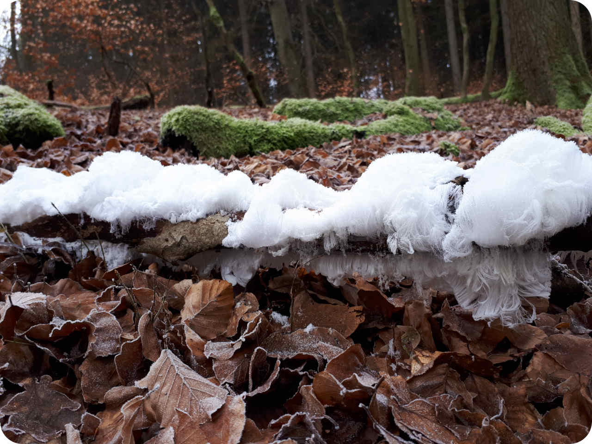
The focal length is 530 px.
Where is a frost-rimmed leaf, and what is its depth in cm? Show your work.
Pixel: (181, 391)
Endpoints: (147, 374), (218, 408)
Apparent size = √((218 − 147)² + (408 − 374)²) = 79 px
Actual size ≈ 6.8 cm
Depth = focal length × actual size ÷ apparent size = 530 × 6.8 ÷ 79 = 45.6 cm
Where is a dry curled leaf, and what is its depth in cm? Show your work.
Pixel: (208, 308)
Endpoints: (200, 336), (218, 279)
Apparent size = √((218 − 200)² + (336 − 279)²) = 60 px
Actual size ≈ 5.7 cm
Depth = focal length × actual size ÷ apparent size = 530 × 5.7 ÷ 60 = 50.4 cm
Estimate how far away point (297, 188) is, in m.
0.537
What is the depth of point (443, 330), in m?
0.510
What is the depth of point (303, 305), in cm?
52.6
